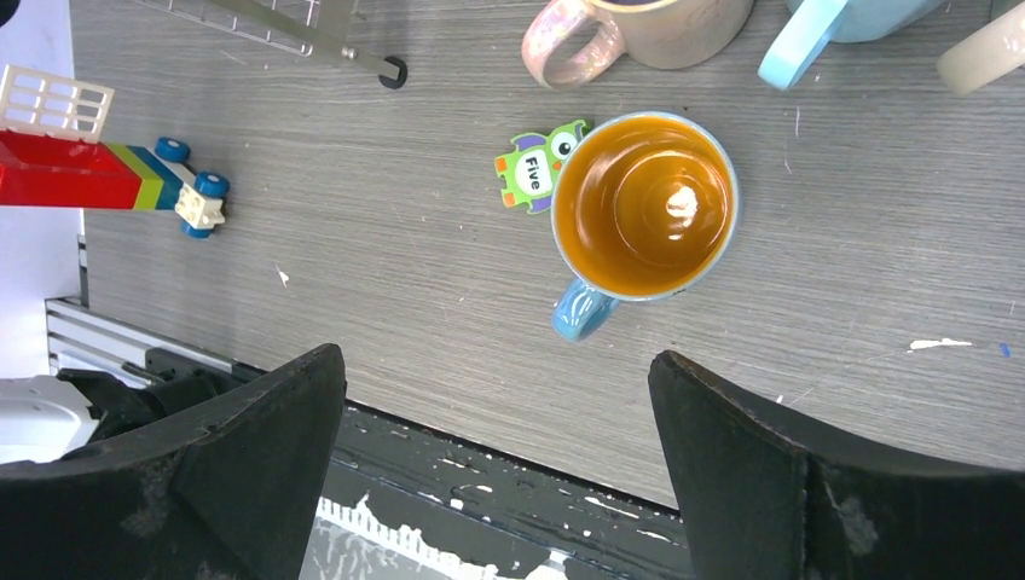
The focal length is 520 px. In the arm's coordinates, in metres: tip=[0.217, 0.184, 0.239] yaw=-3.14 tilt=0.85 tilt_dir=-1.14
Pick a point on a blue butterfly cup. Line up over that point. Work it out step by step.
Blue butterfly cup: at (585, 307)
Spot straight below the gripper: (609, 304)
Offset right in the image ≈ -0.011 m
Offset up in the image ≈ -0.001 m
Image right, in the arm's axes = (cos(yaw), sin(yaw)) = (cos(-3.14), sin(-3.14)) = (-1.000, -0.002)
Image up, in the arm's axes = (-sin(yaw), cos(yaw)) = (0.002, -1.000)
Move = offset right × image right + offset up × image up = -0.011 × (-1.000, -0.002) + (-0.001) × (0.002, -1.000) = (0.011, 0.001) m
Goal = tip + move = (0.217, 0.184) + (0.011, 0.001) = (0.228, 0.185) m
Distance to move = √(0.011² + 0.001²) = 0.011 m
Lined up already (within 0.02 m)? 0.011 < 0.02, so yes
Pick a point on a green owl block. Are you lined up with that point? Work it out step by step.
Green owl block: at (528, 166)
Spot straight below the gripper: (609, 304)
Offset right in the image ≈ -0.076 m
Offset up in the image ≈ 0.082 m
Image right, in the arm's axes = (cos(yaw), sin(yaw)) = (cos(-3.14), sin(-3.14)) = (-1.000, -0.002)
Image up, in the arm's axes = (-sin(yaw), cos(yaw)) = (0.002, -1.000)
Move = offset right × image right + offset up × image up = -0.076 × (-1.000, -0.002) + 0.082 × (0.002, -1.000) = (0.076, -0.082) m
Goal = tip + move = (0.217, 0.184) + (0.076, -0.082) = (0.293, 0.102) m
Distance to move = √(0.076² + (-0.082)²) = 0.112 m
Lined up (within 0.02 m)? 0.112 ≥ 0.02, so no
